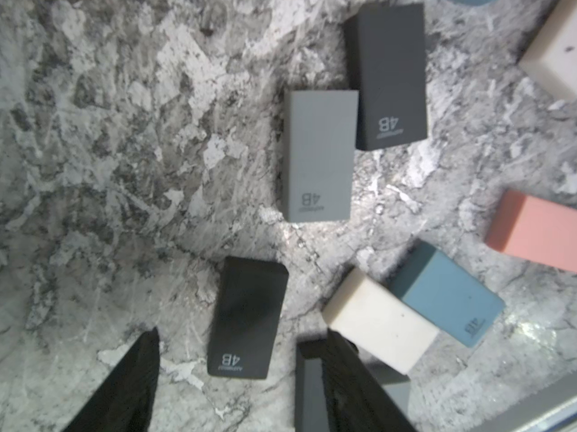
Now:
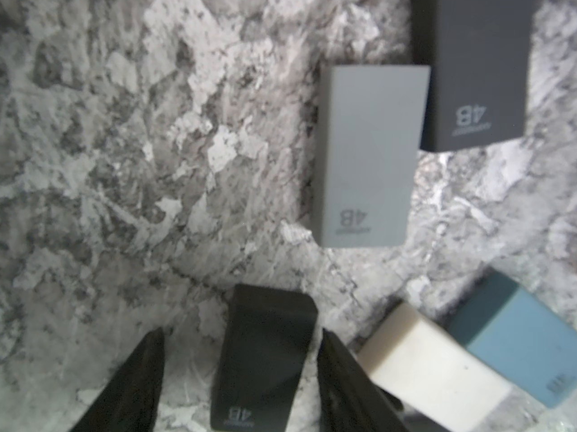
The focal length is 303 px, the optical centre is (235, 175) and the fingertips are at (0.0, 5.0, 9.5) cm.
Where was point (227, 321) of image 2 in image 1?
[219, 287]
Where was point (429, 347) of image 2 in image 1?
[374, 300]
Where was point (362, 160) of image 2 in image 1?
[314, 157]
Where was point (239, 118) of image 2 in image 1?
[226, 128]
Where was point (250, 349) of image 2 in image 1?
[238, 309]
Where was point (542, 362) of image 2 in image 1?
[459, 310]
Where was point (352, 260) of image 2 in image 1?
[314, 235]
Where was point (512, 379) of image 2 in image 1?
[438, 324]
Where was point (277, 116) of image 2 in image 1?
[254, 126]
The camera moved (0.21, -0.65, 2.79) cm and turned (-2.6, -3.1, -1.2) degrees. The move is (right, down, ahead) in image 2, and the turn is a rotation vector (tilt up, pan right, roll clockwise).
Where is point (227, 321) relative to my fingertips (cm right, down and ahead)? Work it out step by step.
Match in image 1: (219, 287)
Lens distortion: small
With the camera's turn undone = (219, 287) rotated by (2.6, 3.1, 1.2) degrees = (233, 271)
Shift in y = 271 - 321 = -50 px
Pixels from centre = 271 - 175 = 96 px
Depth = (focal length * move down - pixels from centre * move ahead) / shift = (303 * (-0.65) - 96 * 2.79) / (-50) = (-196.95 - 267.84) / (-50) = -464.79 / (-50) = 9.3 cm
Right of the camera ~ -0.3 cm
Down from the camera ~ 4.2 cm
From the fingertips = (right, down, depth) - fingertips = (-0.3, 4.2, 9.3) - (0.0, 5.0, 9.5) = (-0.3, -0.8, -0.2) cm
Is that point where the fingertips would close? yes
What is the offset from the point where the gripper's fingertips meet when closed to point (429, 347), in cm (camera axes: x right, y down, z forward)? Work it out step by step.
Match in image 1: (374, 300)
Lens distortion: small
With the camera's turn undone = (374, 300) rotated by (2.6, 3.1, 1.2) degrees = (389, 290)
Shift in y = 290 - 347 = -57 px
Pixels from centre = 290 - 175 = 115 px
Depth = (focal length * move down - pixels from centre * move ahead) / shift = (303 * (-0.65) - 115 * 2.79) / (-57) = (-196.95 - 320.85) / (-57) = -517.8 / (-57) = 9.1 cm
Right of the camera ~ 5.8 cm
Down from the camera ~ 4.8 cm
From the fingertips = (right, down, depth) - fingertips = (5.8, 4.8, 9.1) - (0.0, 5.0, 9.5) = (5.8, -0.2, -0.4) cm
Is that point where the fingertips would close? no
